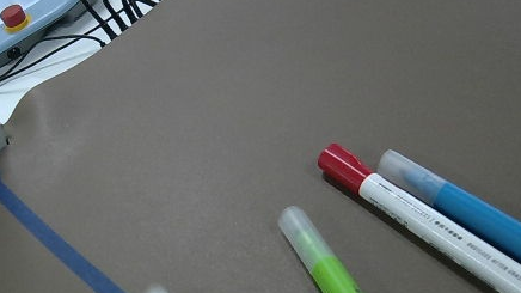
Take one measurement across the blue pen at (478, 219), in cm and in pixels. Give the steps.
Physical size ≈ 1.5 cm
Opposite edges: (472, 231), (488, 205)
Size in the image = √((488 − 472)² + (231 − 205)²) = 31 px
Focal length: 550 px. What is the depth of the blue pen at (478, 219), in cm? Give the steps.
Depth = focal length × physical size ÷ size in the image = 550 × 1.5 ÷ 31 = 26.6 cm
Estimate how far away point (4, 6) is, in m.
0.750
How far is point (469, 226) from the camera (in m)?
0.265
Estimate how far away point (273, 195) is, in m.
0.317
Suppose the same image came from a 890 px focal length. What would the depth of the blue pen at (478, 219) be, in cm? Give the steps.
Depth = focal length × physical size ÷ size in the image = 890 × 1.5 ÷ 31 = 43.1 cm
